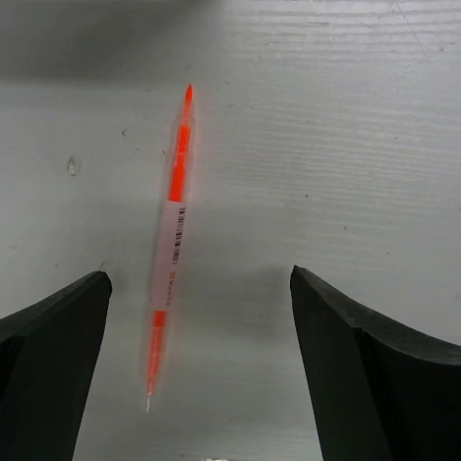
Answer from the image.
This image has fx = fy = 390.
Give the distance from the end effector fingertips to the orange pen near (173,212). 32 millimeters
